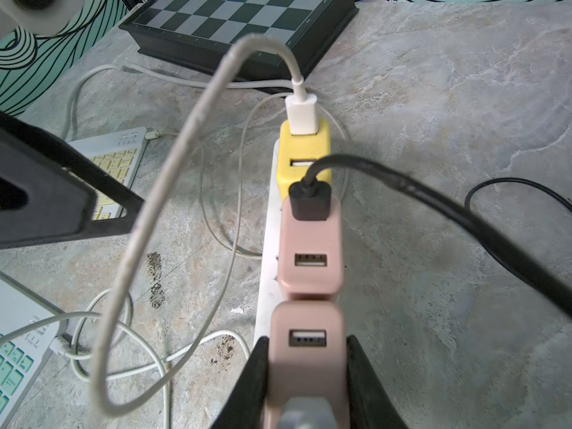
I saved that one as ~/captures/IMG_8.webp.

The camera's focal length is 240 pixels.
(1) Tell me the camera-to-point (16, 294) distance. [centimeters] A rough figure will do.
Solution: Roughly 28 centimeters
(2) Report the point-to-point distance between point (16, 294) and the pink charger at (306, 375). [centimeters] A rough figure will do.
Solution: Roughly 36 centimeters
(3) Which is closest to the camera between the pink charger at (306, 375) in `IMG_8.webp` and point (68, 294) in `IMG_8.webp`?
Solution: The pink charger at (306, 375) in `IMG_8.webp`
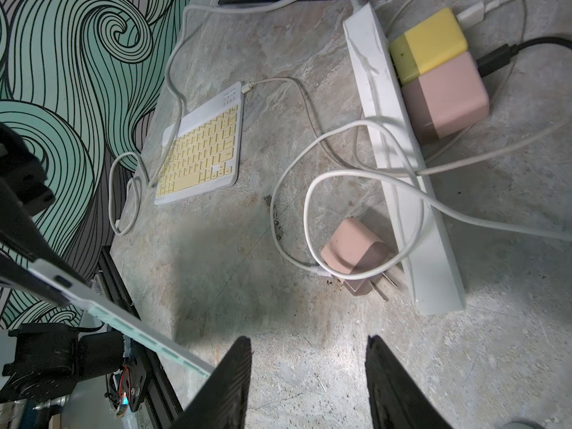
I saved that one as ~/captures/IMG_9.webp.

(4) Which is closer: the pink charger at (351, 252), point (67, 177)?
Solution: The pink charger at (351, 252)
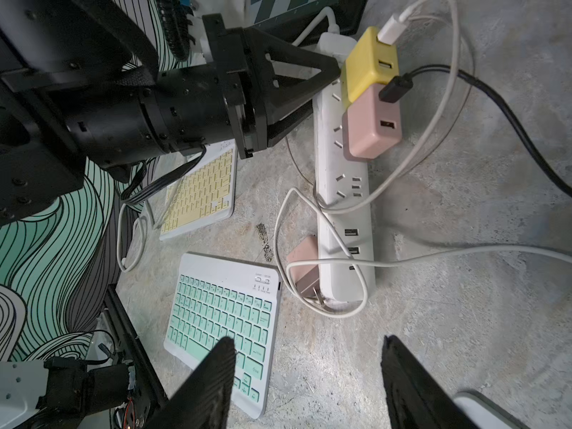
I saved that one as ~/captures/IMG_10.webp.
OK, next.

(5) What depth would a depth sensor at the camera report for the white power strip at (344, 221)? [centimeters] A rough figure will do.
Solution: Roughly 20 centimeters
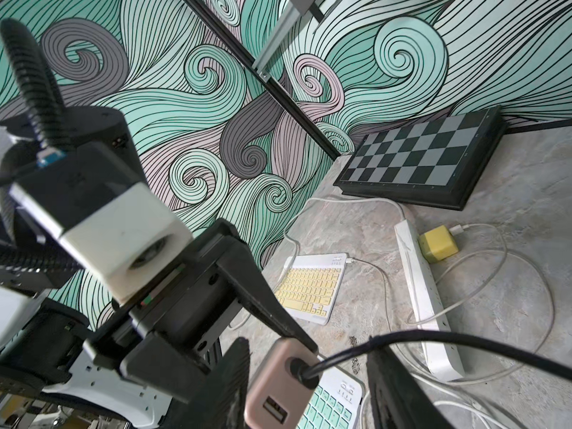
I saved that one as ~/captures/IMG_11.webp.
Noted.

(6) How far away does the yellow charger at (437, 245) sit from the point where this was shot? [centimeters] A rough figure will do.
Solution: Roughly 35 centimeters
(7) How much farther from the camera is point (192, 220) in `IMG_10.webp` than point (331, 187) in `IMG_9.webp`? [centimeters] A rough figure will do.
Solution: 23 centimeters
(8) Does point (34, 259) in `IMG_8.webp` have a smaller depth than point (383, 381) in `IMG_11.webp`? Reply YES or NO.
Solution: NO
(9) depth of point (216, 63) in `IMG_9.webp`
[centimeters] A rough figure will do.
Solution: Roughly 43 centimeters
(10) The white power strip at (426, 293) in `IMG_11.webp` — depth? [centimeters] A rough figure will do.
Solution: Roughly 30 centimeters
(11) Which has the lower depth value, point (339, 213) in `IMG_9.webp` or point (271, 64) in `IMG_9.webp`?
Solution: Point (339, 213) in `IMG_9.webp`
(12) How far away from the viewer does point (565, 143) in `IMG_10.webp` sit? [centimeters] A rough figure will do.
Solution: Roughly 14 centimeters
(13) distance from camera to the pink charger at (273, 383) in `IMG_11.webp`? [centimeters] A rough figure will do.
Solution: Roughly 12 centimeters
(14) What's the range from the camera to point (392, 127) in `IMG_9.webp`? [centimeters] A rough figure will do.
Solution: Roughly 16 centimeters
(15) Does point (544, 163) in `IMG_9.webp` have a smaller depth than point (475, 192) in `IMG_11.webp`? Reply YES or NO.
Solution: YES
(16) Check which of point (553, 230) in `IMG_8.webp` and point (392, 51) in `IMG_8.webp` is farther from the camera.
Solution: Point (392, 51) in `IMG_8.webp`
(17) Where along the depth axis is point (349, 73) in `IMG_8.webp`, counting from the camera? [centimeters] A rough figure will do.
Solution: Roughly 28 centimeters
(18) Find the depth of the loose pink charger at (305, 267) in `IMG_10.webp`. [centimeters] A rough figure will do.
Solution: Roughly 23 centimeters
